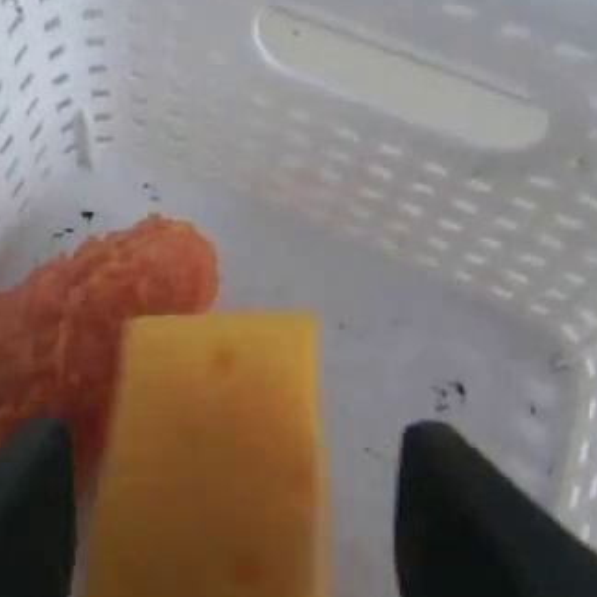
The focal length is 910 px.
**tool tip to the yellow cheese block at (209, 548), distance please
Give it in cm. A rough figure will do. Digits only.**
1

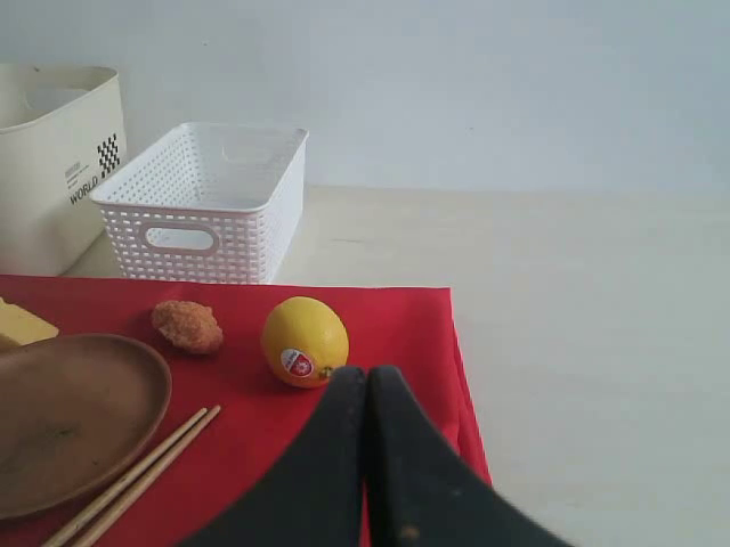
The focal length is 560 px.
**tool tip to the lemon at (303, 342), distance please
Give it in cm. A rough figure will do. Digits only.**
25

